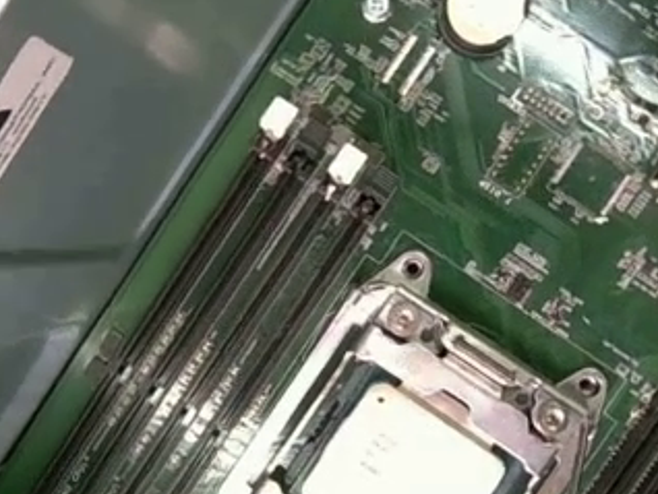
Comparing point (141, 166) and point (203, 240), the smaller distance from the camera belongs to point (141, 166).
In this image, the depth of the cpu cover at (462, 354) is roughly 0.212 m.
The real-world distance between point (284, 271) and the cpu cover at (462, 354) is approximately 0.051 m.
Relative to the camera, point (284, 271) sits at a depth of 0.217 m.
